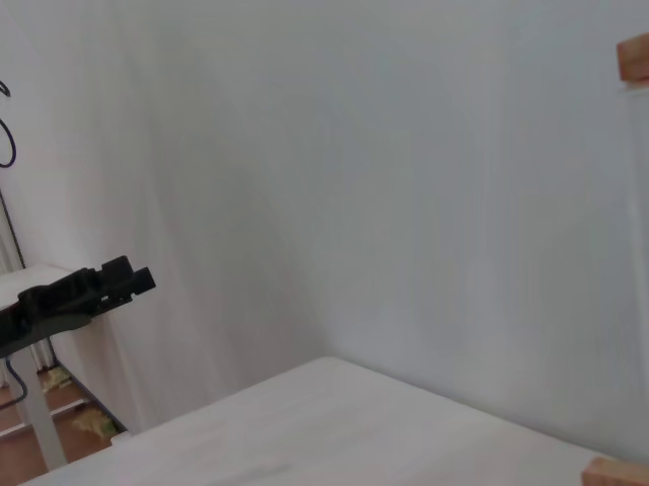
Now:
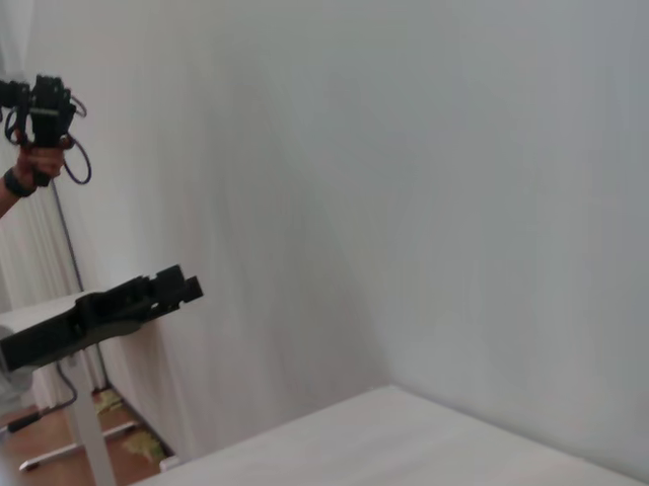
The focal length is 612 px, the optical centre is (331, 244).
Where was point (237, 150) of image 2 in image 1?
[177, 125]
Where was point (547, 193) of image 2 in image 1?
[471, 171]
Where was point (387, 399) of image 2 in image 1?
[328, 371]
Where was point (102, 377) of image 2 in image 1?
[50, 356]
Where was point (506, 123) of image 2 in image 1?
[433, 102]
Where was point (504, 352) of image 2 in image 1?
[435, 324]
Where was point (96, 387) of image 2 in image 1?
[44, 365]
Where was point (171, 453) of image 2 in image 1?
[123, 428]
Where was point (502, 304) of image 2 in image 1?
[433, 278]
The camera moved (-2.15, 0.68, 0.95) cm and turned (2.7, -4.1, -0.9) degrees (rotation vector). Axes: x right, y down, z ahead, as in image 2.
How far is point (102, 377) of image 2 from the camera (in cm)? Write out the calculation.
Match in image 1: (50, 356)
Lens distortion: small
Without the rotation = (50, 356) rotated by (-2.7, 4.1, 0.9) degrees = (97, 378)
Parallax in x = 97 - 102 = -5 px, too small to triangulate
Depth ≈ 286.4 cm
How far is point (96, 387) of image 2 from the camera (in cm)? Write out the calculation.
Match in image 1: (44, 365)
Lens distortion: small
Without the rotation = (44, 365) rotated by (-2.7, 4.1, 0.9) degrees = (91, 387)
Parallax in x = 91 - 96 = -5 px, too small to triangulate
Depth ≈ 287.2 cm
